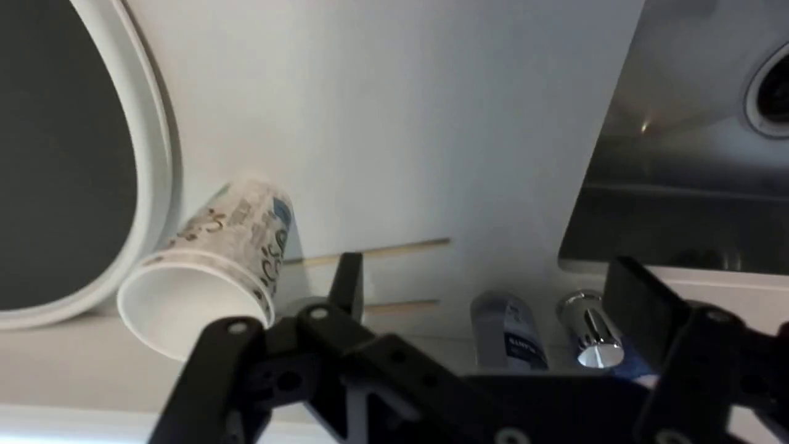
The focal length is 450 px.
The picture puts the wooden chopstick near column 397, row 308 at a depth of 43.6 cm.
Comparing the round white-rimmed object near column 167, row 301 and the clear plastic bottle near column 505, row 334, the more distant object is the clear plastic bottle.
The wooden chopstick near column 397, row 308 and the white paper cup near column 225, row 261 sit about 21.1 cm from each other.
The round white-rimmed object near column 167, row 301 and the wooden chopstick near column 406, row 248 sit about 18.9 cm from each other.
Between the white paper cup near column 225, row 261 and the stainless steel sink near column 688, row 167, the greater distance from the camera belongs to the stainless steel sink.
